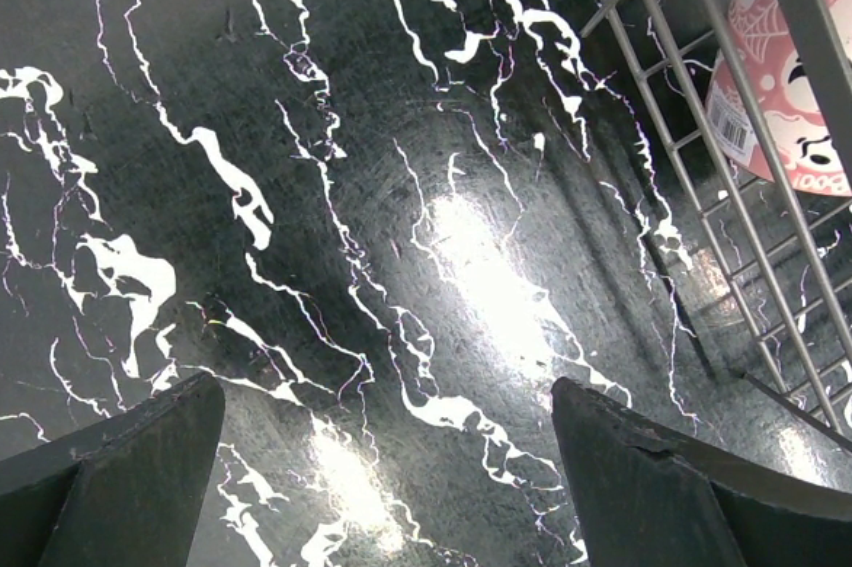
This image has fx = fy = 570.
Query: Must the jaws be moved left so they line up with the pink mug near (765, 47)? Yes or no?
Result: No
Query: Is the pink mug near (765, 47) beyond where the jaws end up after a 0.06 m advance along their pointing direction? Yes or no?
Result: Yes
